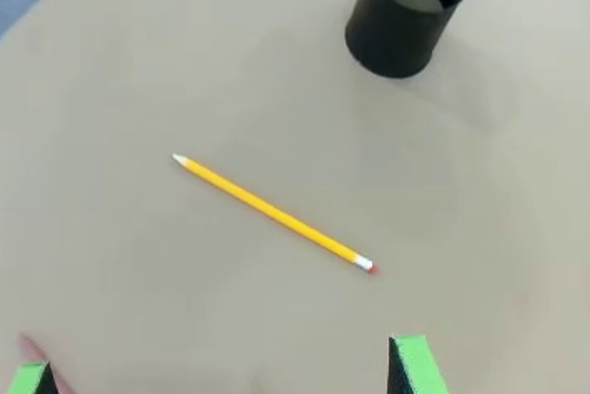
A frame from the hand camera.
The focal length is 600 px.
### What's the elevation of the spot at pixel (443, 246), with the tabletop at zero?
0.0 centimeters

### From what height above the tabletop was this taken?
45.3 centimeters

